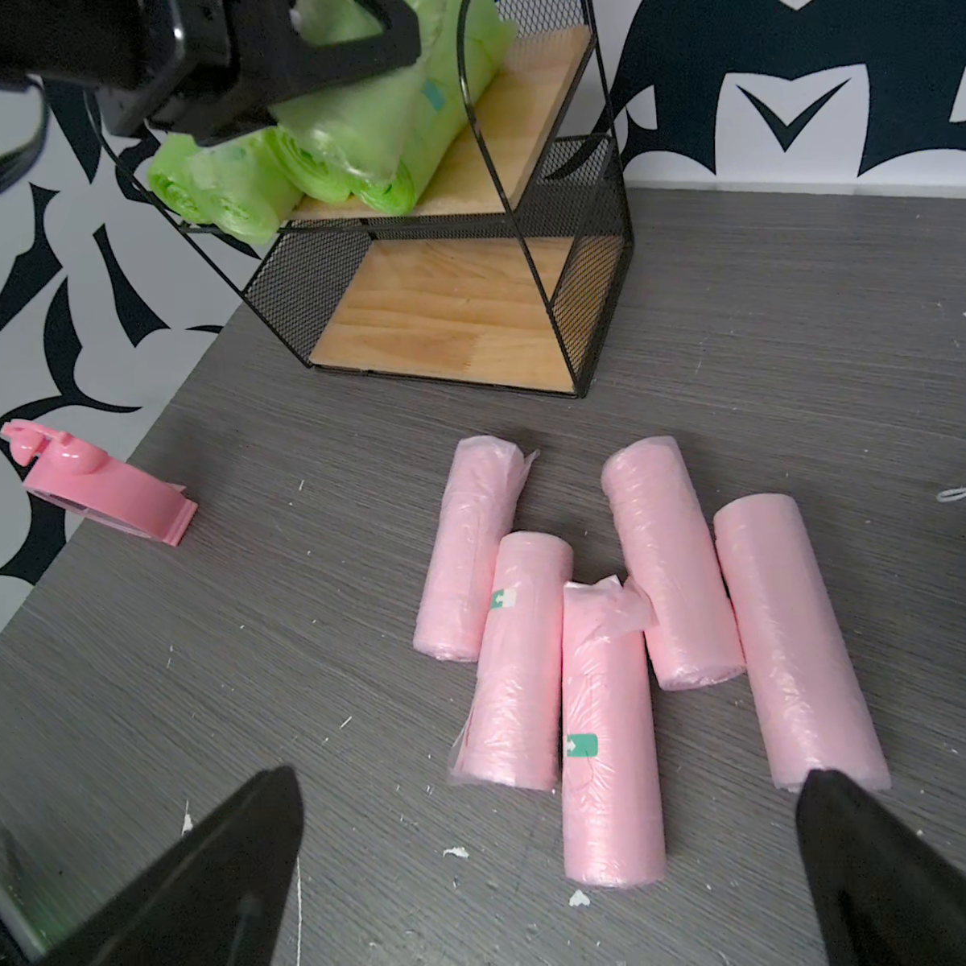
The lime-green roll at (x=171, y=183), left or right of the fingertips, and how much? 25.3 cm left
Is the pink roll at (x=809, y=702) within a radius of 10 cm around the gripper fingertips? no
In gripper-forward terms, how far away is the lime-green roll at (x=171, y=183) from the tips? 33.0 cm
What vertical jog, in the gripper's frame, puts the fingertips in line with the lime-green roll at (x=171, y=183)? 9.6 cm up
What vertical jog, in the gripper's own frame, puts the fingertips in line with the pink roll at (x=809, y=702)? 11.1 cm down
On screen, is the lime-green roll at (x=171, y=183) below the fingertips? no
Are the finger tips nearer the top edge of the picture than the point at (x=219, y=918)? yes
